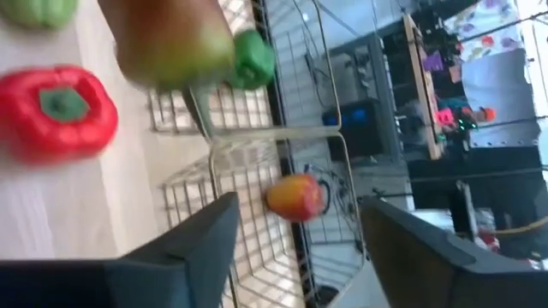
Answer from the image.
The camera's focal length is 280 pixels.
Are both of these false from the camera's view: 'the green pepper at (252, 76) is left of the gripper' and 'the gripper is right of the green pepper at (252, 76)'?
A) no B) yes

A)

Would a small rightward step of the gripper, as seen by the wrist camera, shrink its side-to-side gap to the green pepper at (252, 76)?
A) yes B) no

B)

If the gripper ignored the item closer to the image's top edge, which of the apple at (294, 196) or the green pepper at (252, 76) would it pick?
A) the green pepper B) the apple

B)

